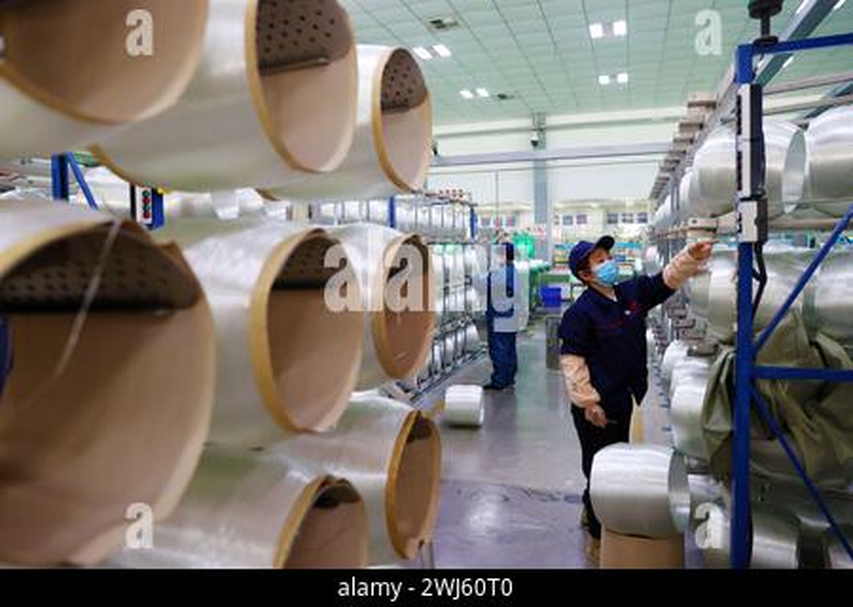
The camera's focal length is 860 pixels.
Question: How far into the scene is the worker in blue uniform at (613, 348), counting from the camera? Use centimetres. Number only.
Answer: 445.6

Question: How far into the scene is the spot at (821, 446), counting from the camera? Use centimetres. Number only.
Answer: 365.2

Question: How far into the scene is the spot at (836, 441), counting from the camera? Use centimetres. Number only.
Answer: 365.8

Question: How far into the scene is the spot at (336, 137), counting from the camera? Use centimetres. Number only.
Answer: 214.1

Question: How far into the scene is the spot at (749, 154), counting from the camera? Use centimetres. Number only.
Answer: 351.8

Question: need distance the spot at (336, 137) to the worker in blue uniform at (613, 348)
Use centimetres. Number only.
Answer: 268.1

